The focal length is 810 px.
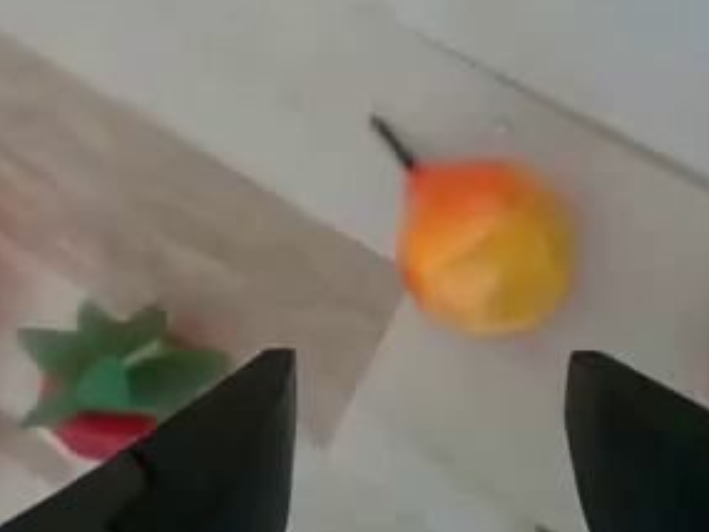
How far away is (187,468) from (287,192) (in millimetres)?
110

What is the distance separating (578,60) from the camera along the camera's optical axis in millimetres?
149

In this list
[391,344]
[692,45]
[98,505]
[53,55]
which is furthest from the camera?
[53,55]

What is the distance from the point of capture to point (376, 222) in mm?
169

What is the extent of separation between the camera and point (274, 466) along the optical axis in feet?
0.293

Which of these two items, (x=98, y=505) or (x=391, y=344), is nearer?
(x=98, y=505)

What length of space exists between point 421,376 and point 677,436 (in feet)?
0.309

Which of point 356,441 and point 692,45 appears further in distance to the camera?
point 356,441

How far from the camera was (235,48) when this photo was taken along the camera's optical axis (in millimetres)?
175

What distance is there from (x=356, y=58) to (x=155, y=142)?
0.053 m

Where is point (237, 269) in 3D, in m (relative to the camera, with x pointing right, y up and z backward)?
(-0.026, -0.001, -0.183)

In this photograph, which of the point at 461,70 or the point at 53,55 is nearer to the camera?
the point at 461,70

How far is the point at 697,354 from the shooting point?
149 millimetres

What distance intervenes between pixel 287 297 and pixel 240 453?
10.5 cm

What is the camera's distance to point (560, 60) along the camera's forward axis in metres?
0.151

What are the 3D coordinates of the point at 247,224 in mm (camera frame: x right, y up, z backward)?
(-24, 9, -181)

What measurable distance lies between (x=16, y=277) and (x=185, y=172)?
5.9cm

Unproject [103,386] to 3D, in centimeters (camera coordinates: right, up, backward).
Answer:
(-5.0, -2.4, -16.3)

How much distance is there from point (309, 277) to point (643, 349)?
70mm

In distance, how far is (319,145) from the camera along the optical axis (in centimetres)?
17.1

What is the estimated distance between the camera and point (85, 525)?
0.199 ft

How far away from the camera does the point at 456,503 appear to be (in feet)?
0.563

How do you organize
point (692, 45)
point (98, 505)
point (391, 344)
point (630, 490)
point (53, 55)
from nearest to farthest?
1. point (98, 505)
2. point (630, 490)
3. point (692, 45)
4. point (391, 344)
5. point (53, 55)
